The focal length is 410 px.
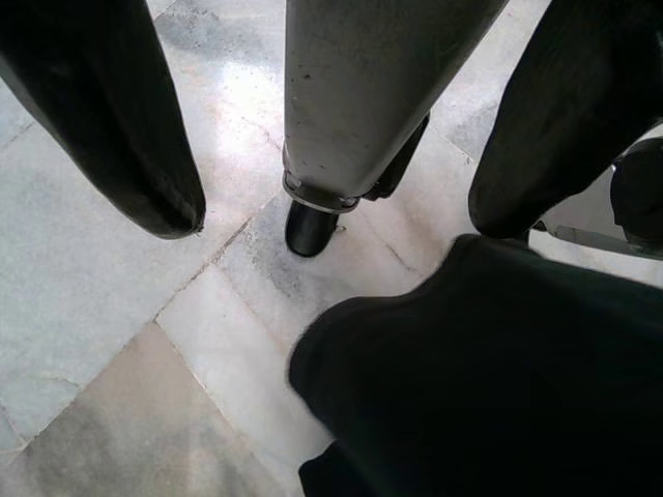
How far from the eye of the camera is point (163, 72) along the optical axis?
0.228ft

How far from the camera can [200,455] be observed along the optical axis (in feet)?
1.817

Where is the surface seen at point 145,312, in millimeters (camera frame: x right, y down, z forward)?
(-259, 76, 567)

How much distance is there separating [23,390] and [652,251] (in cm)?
72.8

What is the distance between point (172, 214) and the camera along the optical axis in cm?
8.6

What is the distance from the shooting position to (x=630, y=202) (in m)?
0.312

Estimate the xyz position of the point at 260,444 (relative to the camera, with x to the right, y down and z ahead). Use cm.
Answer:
(-9.8, 25.7, 55.9)

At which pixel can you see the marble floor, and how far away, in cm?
[124, 343], 56.1 cm

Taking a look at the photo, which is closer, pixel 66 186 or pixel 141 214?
pixel 141 214

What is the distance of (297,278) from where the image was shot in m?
0.590

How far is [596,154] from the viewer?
70 millimetres

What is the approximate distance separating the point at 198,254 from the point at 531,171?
550 millimetres

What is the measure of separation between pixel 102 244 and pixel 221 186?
0.185 m

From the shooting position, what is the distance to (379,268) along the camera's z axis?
602mm

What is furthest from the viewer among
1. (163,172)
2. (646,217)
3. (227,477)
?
(227,477)

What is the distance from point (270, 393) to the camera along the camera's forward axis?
567 mm

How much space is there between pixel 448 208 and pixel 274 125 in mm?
292

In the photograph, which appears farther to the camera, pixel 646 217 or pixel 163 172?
pixel 646 217
